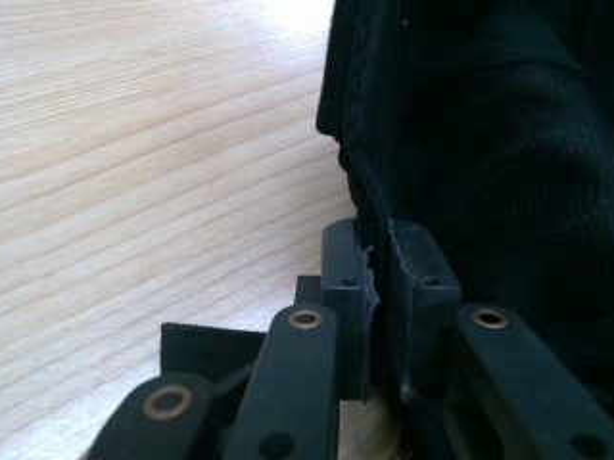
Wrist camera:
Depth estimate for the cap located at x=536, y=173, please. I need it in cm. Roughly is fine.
Roughly 11 centimetres.

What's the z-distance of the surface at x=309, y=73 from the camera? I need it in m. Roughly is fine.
I'd estimate 0.17 metres.

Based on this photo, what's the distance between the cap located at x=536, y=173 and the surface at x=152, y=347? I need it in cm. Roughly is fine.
Straight line: 11 centimetres.

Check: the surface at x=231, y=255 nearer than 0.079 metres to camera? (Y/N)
N.

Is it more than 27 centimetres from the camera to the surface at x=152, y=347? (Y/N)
N.

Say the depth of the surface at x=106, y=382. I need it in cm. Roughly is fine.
Roughly 11 centimetres.

